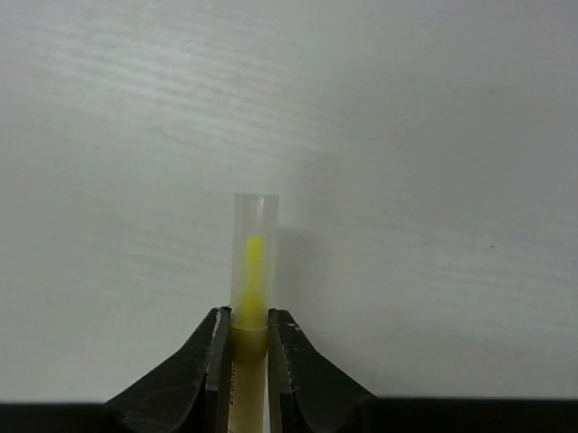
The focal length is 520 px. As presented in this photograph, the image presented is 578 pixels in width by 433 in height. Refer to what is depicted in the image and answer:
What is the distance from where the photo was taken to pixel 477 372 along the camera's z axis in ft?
0.580

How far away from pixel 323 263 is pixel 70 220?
0.091m

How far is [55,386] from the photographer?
177 millimetres

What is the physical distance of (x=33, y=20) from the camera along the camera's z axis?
18.2 cm

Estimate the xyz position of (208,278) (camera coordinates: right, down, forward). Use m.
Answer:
(-0.028, 0.022, 0.178)

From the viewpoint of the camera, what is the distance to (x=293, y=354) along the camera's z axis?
0.103m

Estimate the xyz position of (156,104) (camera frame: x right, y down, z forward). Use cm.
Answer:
(-4.7, -3.9, 18.1)

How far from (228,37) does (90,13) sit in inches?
2.00

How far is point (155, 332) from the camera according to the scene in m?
0.178

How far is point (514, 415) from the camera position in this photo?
0.034 metres

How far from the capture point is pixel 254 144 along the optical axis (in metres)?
0.180

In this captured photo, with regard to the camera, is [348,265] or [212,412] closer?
[212,412]

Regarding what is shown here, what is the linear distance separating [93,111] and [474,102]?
13.2cm

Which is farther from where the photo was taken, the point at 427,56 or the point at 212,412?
the point at 427,56

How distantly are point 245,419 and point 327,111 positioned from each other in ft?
0.342

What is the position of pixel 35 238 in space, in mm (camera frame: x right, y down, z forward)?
(-92, 8, 179)

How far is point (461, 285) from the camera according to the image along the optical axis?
17.8 cm

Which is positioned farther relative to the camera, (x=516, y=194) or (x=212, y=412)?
(x=516, y=194)

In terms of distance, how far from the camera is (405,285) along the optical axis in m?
0.178

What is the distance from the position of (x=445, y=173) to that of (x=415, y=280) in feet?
0.123

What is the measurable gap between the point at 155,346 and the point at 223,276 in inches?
1.39
